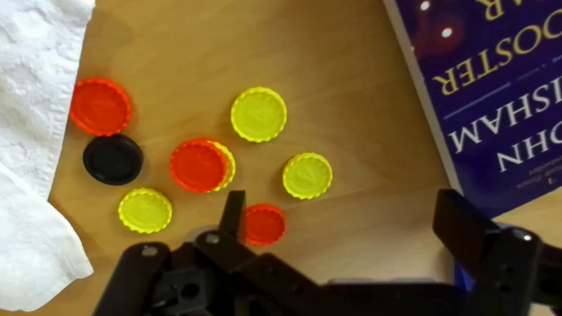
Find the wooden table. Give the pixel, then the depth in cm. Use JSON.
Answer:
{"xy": [351, 69], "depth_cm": 19.8}

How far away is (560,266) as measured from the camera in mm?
111

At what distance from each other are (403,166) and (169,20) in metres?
0.17

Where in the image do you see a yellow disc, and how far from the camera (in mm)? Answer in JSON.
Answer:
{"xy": [258, 114], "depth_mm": 200}

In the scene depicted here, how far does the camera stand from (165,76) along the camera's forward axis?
0.19 m

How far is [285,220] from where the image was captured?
243 mm

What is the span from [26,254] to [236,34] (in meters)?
0.18

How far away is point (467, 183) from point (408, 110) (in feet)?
0.18

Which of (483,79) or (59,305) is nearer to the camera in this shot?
(483,79)

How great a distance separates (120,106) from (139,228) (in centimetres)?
8.3

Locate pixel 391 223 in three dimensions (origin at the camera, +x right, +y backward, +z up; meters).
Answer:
(0.081, -0.258, -0.048)

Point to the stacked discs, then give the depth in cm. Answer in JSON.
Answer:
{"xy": [197, 165], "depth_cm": 20.1}

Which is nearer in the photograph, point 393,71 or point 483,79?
point 483,79

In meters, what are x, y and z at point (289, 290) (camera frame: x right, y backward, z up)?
(0.002, -0.085, -0.032)

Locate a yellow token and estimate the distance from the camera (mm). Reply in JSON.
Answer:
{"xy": [229, 168], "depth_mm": 208}

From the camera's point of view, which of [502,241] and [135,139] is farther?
[135,139]

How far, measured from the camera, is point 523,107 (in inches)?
7.56

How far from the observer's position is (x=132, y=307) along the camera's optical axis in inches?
3.34

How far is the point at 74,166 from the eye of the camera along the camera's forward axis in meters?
0.21

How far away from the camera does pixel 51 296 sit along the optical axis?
0.738ft

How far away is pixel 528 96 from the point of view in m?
0.19
